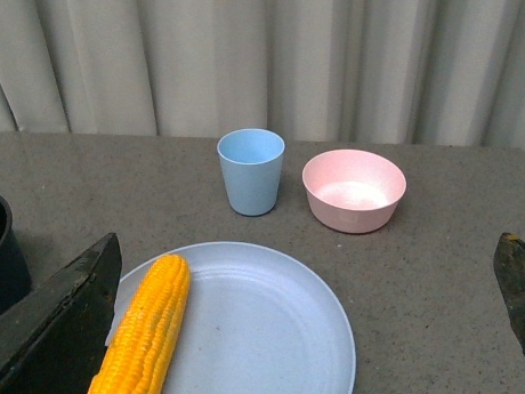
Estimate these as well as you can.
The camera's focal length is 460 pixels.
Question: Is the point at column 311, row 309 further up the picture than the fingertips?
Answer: No.

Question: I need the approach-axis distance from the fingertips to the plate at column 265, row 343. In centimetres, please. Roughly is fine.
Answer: Roughly 17 centimetres.

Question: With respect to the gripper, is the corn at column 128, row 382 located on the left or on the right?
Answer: Left.

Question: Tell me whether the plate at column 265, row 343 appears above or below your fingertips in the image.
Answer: Below.

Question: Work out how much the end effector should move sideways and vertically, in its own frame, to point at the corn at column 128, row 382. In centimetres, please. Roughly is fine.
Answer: 10 centimetres left, then 22 centimetres down.

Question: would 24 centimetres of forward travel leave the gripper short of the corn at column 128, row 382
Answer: No.

